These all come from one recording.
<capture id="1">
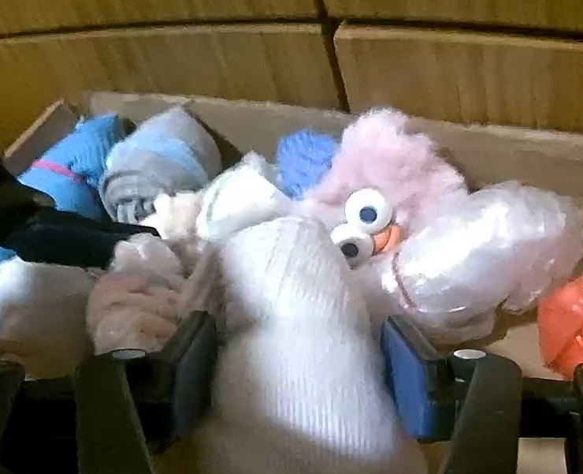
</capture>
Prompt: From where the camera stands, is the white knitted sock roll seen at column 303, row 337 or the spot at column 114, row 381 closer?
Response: the spot at column 114, row 381

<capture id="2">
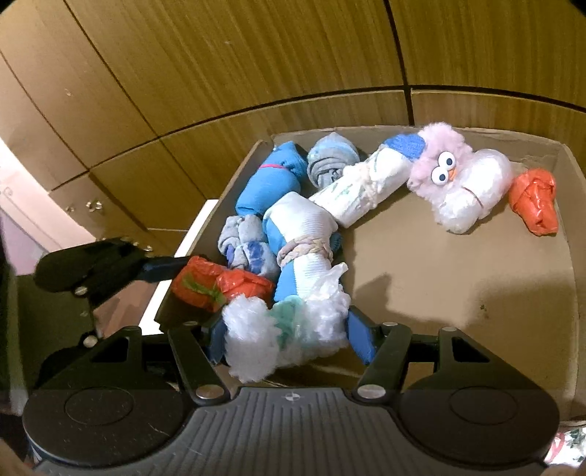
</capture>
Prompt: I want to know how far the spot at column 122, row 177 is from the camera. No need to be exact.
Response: approx. 427 mm

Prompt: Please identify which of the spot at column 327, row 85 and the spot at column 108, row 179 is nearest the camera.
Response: the spot at column 327, row 85

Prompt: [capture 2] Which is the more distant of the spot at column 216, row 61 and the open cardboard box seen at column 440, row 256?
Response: the spot at column 216, row 61

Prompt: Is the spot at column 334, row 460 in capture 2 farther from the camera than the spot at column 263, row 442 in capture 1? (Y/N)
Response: N

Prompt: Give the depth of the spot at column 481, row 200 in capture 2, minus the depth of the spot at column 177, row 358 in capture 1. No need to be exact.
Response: 43 mm

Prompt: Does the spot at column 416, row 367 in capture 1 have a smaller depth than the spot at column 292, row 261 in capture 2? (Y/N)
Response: Y

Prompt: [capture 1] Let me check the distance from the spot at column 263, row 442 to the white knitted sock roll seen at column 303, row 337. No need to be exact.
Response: approx. 23 mm

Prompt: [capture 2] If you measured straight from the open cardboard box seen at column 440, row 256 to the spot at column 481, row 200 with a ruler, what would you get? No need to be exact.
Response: approx. 49 mm

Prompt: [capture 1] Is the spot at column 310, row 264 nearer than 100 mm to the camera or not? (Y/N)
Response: N

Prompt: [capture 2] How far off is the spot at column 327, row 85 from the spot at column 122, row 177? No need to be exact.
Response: approx. 415 mm

